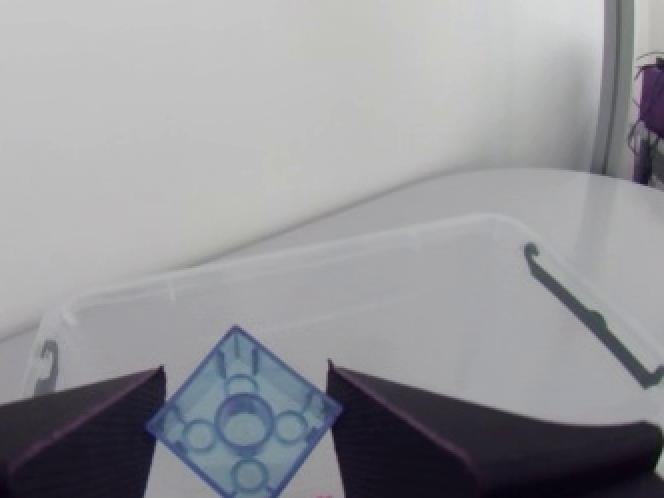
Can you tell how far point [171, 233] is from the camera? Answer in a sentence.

In camera coordinates, point [171, 233] has a depth of 0.542 m.

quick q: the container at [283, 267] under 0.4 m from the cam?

Yes

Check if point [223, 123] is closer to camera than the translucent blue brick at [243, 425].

No

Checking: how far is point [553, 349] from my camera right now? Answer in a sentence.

In this image, the depth of point [553, 349] is roughly 0.243 m.

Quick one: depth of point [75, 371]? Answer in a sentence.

The depth of point [75, 371] is 0.203 m.

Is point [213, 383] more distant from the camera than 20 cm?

No

